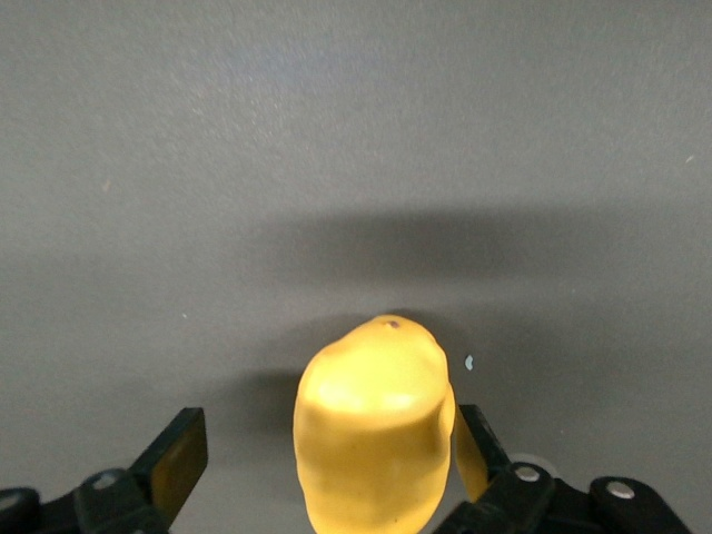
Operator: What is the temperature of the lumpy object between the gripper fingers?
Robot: The temperature of the object cannot be determined from the photograph.
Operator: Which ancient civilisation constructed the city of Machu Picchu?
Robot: The Inca civilisation.
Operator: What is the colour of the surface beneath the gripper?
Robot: Grey.
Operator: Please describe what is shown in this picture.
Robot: The picture shows a lumpy, yellow object with a smooth sheen positioned between the two dark fingers of a gripper, on a plain surface.
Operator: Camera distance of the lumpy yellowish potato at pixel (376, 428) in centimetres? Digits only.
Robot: 13.2
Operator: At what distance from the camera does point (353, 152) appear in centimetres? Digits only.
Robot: 16.6
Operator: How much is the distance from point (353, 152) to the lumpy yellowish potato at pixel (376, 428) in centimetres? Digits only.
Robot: 10.0
